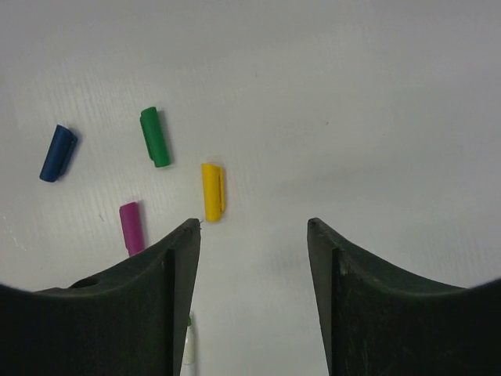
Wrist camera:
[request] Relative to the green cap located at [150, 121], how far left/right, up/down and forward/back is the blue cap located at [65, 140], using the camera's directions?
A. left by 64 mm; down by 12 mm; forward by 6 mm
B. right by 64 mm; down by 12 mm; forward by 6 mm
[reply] A.
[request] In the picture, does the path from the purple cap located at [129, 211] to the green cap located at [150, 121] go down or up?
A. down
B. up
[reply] B.
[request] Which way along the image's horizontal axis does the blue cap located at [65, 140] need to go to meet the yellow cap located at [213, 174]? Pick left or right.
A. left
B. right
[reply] B.
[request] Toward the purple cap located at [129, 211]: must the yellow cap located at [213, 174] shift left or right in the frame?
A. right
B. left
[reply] B.
